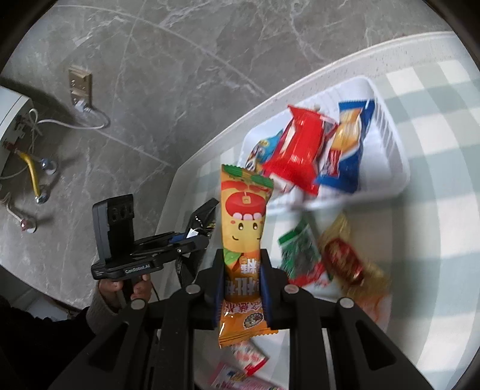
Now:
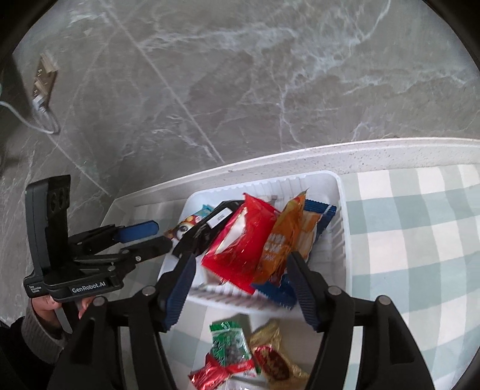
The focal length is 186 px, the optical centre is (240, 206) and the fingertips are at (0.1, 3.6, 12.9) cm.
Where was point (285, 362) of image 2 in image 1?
[356, 255]
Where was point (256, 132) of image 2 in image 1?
[285, 59]
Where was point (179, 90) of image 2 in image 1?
[208, 45]
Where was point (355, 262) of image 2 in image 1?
[407, 146]
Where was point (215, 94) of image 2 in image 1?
[238, 39]
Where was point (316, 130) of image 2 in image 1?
[333, 43]
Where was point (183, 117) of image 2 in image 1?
[219, 66]
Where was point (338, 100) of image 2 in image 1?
[337, 13]
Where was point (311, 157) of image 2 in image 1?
[339, 68]
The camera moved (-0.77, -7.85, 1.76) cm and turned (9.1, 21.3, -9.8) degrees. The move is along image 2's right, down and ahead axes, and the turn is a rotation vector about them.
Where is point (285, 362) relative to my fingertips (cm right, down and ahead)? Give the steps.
Match in image 1: (356, 255)
Lens distortion: too large to triangulate
Depth ~ 13.4 cm
Right of the camera ~ 4.5 cm
Down from the camera ~ 15.8 cm
From the fingertips = (right, down, depth) - fingertips = (4.5, 15.8, 13.4) - (0.1, 3.6, 12.9) = (4.4, 12.2, 0.5) cm
Between the fingers? no
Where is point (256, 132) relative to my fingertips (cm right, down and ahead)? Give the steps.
Match in image 1: (285, 59)
Lens distortion: too large to triangulate
Depth ~ 24.4 cm
Right of the camera ~ 2.2 cm
Down from the camera ~ -10.3 cm
From the fingertips = (right, down, depth) - fingertips = (2.2, -10.3, 24.4) - (0.1, 3.6, 12.9) = (2.1, -13.9, 11.5) cm
Between the fingers? no
